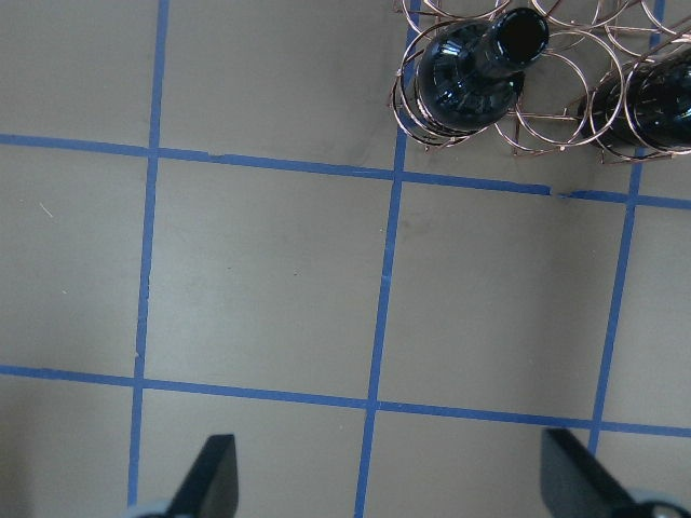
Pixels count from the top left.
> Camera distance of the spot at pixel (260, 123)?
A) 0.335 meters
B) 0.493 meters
B
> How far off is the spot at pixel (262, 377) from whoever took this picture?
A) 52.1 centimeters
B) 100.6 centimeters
A
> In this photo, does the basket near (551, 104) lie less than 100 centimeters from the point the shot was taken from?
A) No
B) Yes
B
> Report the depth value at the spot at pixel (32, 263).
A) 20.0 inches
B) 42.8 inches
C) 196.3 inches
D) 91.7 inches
A
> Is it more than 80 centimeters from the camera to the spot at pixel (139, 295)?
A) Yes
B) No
B
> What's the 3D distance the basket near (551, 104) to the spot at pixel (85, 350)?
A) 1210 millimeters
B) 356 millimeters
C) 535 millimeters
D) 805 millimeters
C
